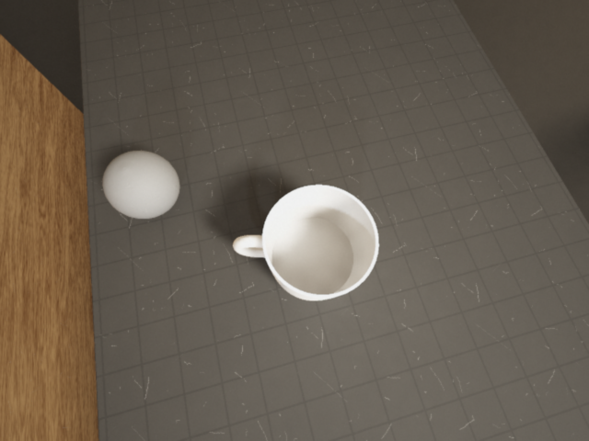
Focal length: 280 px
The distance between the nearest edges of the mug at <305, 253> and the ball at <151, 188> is 0.08m.
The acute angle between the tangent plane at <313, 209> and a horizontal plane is 89 degrees.
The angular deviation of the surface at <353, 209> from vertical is 0 degrees.
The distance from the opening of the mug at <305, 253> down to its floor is 0.08m.
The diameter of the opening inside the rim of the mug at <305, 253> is 0.09m.
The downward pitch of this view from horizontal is 72 degrees.
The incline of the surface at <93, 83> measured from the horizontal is 0 degrees.
